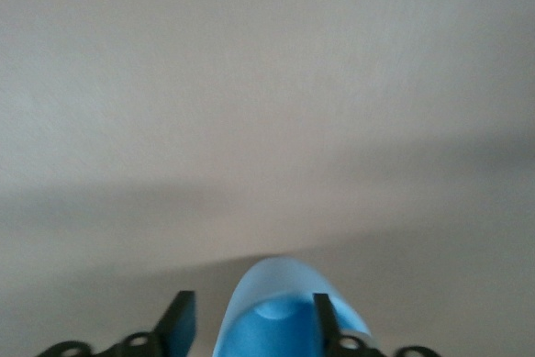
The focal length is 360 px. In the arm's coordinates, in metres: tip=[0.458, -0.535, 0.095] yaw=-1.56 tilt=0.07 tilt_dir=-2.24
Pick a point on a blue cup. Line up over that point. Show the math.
Blue cup: pixel (267, 352)
Where the gripper would land: (253, 302)
Error right in the picture ≈ 0.007 m
Error up in the picture ≈ -0.051 m
Picture right, in the arm's axes = (cos(yaw), sin(yaw)) = (cos(-1.56), sin(-1.56)) = (0.011, -1.000)
Picture up, in the arm's axes = (-sin(yaw), cos(yaw)) = (1.000, 0.011)
Move = error right × picture right + error up × picture up = 0.007 × (0.011, -1.000) + (-0.051) × (1.000, 0.011) = (-0.051, -0.008) m
Goal = tip + move = (0.458, -0.535) + (-0.051, -0.008) = (0.407, -0.543) m
Distance to move = √((-0.051)² + (-0.008)²) = 0.052 m
Lined up before the move (within 0.02 m)? 0.052 ≥ 0.02, so no
